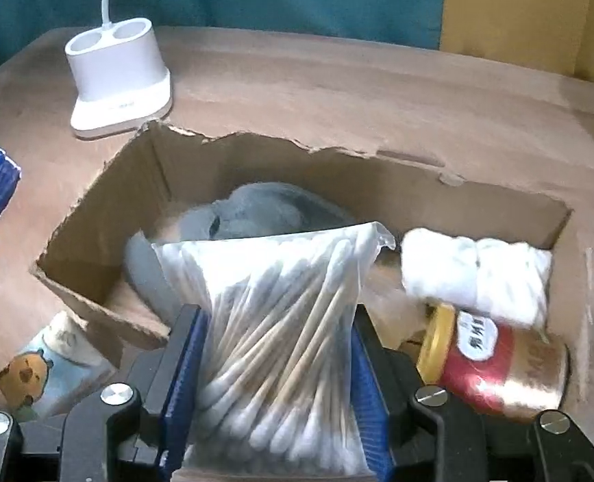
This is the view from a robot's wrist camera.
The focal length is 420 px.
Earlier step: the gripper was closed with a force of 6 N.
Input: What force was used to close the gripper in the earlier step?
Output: The gripper was closed with a force of 6 N.
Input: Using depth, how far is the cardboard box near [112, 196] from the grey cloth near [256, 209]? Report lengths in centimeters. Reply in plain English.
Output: Close to 8.6 cm.
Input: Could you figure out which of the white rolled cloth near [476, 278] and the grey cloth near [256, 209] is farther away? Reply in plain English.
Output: Farther: the grey cloth
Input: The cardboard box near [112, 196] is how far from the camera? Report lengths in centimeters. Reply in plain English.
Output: About 23.0 cm from the camera.
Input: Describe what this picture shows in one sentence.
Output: A gripper holds a clear bag of cotton swabs in front of an open cardboard box containing a grey cloth, a white rolled cloth and a red and gold can, with a white device on the table behind it.
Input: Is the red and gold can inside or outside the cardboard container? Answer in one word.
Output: Inside
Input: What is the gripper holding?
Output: A bag of cotton swabs
